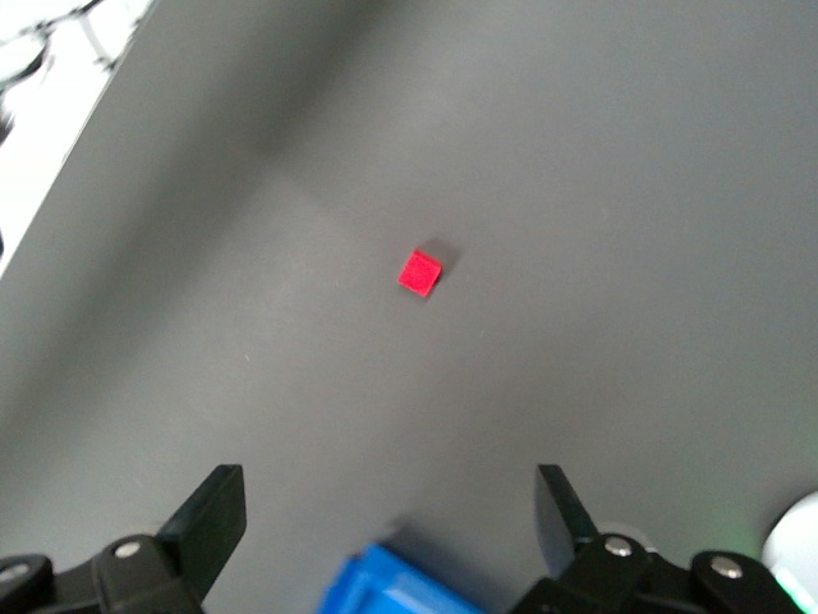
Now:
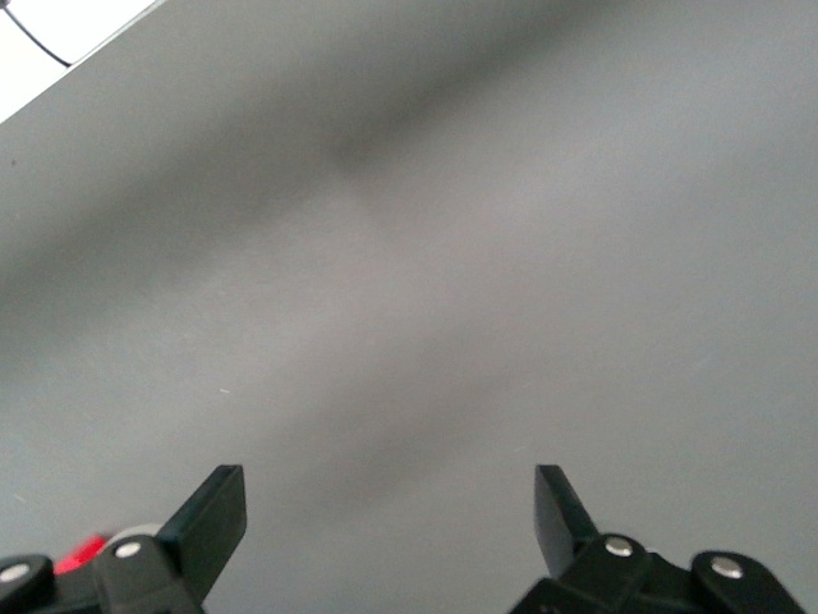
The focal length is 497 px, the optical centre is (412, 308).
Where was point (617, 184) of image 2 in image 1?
[474, 101]
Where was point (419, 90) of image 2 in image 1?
[300, 81]
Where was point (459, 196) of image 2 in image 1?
[357, 152]
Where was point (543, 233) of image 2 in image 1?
[430, 159]
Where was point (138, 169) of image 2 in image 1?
[127, 208]
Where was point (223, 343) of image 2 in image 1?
[224, 318]
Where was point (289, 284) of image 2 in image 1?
[257, 259]
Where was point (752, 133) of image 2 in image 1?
[567, 24]
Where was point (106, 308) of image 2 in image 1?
[138, 317]
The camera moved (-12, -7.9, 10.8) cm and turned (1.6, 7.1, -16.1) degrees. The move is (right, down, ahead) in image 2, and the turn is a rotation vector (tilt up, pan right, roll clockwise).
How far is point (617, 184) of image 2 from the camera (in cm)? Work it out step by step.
Same point in image 1: (474, 101)
Lens distortion: small
Corrected for the turn = (474, 101) rotated by (-1.6, -7.1, 16.1) degrees = (464, 136)
Shift in x = 464 − 617 = -153 px
Pixels from centre = 464 − 412 = 52 px
Depth = (focal length × move right − pixels from centre × move ahead) / shift = (497 × (-12) − 52 × 10.8) / (-153) = (-5964 − 561.6) / (-153) = -6525.6 / (-153) = 42.7 cm
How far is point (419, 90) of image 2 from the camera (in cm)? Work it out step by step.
Same point in image 1: (300, 81)
Lens distortion: small
Corrected for the turn = (300, 81) rotated by (-1.6, -7.1, 16.1) degrees = (304, 60)
Shift in x = 304 − 419 = -115 px
Pixels from centre = 304 − 412 = -108 px
Depth = (focal length × move right − pixels from centre × move ahead) / shift = (497 × (-12) − (-108) × 10.8) / (-115) = (-5964 − (-1166.4)) / (-115) = -4797.6 / (-115) = 41.7 cm
